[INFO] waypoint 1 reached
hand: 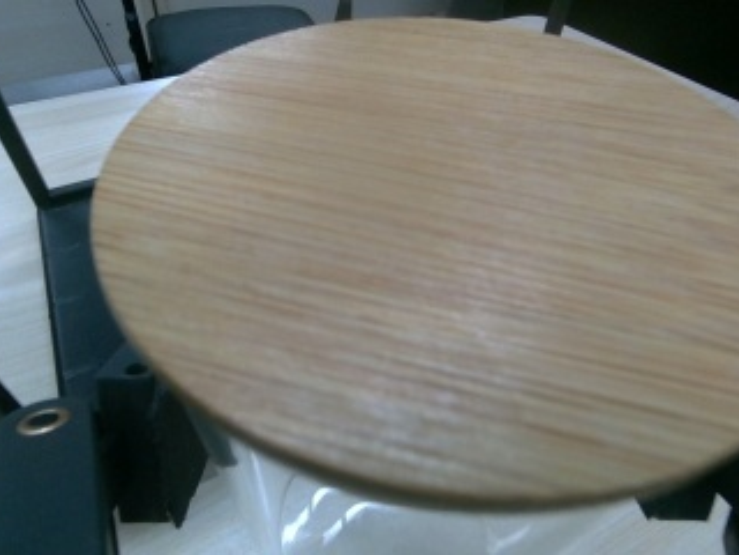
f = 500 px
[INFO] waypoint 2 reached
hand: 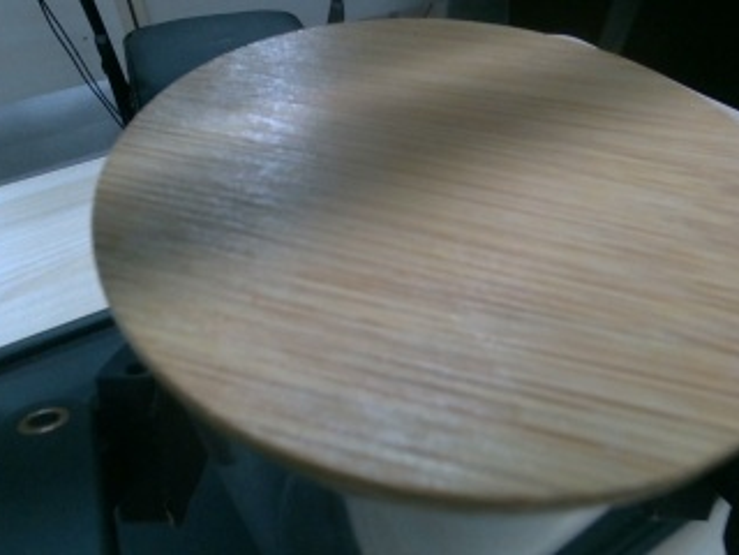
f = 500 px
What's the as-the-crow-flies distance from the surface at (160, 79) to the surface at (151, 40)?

approx. 7.3 inches

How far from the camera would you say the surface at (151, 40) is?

approx. 41.0 inches

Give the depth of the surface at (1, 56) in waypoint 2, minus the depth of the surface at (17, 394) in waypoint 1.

37.4 inches

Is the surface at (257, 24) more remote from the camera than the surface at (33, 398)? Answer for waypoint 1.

yes

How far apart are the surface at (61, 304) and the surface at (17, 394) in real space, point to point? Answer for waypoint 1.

approx. 1.8 inches

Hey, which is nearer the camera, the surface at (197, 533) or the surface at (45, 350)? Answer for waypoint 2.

the surface at (197, 533)

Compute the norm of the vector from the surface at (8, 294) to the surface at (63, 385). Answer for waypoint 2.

approx. 3.6 inches

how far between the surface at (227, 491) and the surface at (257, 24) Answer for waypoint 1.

approx. 47.2 inches

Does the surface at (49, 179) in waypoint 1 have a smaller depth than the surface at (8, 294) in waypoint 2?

no

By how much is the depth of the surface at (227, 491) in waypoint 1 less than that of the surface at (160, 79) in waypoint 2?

28.8 inches

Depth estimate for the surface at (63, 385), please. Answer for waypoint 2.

approx. 8.6 inches

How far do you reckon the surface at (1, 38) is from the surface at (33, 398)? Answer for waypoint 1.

approx. 57.2 inches

